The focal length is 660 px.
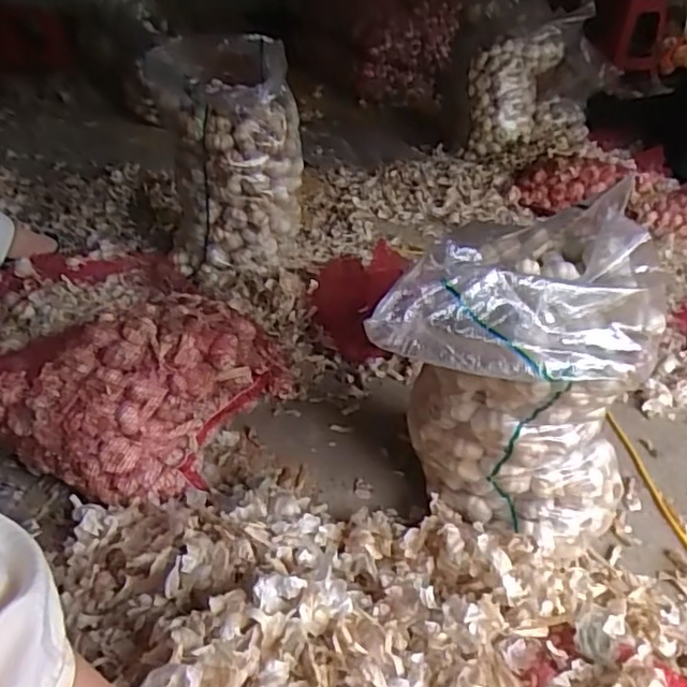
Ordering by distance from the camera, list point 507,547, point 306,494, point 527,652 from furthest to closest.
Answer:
1. point 306,494
2. point 507,547
3. point 527,652

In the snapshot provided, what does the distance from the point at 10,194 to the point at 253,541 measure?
1.260 metres

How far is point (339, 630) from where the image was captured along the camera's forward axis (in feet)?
2.506

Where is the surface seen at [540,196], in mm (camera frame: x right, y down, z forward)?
(607, -452, 2026)

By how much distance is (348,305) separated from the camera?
54.58 inches

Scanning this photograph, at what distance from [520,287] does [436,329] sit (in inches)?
4.21

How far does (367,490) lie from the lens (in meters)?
1.060

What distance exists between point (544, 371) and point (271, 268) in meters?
0.807

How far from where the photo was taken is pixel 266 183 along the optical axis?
4.398ft

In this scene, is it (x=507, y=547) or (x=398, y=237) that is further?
(x=398, y=237)

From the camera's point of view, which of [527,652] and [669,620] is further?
[669,620]

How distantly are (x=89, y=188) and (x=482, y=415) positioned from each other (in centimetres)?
132.6

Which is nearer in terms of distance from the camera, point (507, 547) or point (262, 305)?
point (507, 547)

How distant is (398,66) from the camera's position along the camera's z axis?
99.55 inches

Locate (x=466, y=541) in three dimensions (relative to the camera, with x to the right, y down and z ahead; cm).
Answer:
(17.2, 27.8, 92.1)

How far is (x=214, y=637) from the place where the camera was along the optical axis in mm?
726

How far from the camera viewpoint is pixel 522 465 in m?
0.863

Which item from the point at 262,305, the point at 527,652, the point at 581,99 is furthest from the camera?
the point at 581,99

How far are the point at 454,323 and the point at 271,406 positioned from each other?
22.75 inches

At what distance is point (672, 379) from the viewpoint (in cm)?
135.7

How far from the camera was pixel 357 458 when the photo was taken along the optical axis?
3.662 feet

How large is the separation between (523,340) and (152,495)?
1.914ft

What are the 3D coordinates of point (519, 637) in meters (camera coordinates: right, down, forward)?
(0.220, 0.367, 0.822)
